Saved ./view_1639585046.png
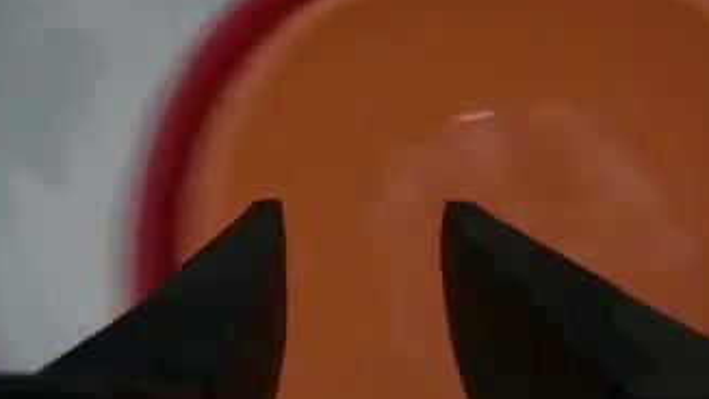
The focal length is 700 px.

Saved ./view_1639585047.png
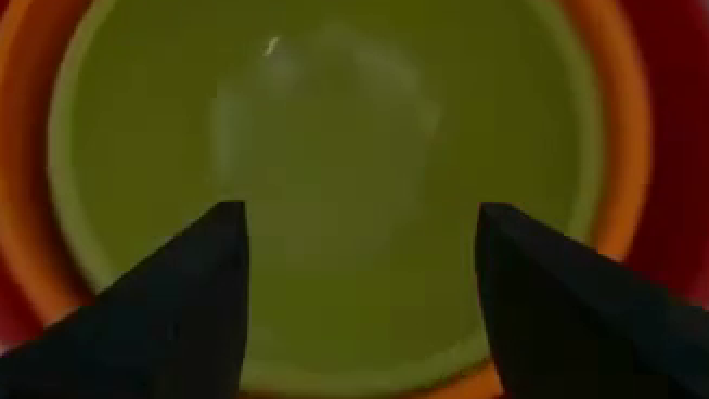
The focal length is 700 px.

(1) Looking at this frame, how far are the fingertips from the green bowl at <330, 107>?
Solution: 18.6 centimetres
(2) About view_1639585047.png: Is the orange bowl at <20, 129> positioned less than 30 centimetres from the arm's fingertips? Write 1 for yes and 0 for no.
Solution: 1
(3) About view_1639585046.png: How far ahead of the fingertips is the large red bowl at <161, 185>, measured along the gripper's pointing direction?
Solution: 12.0 centimetres
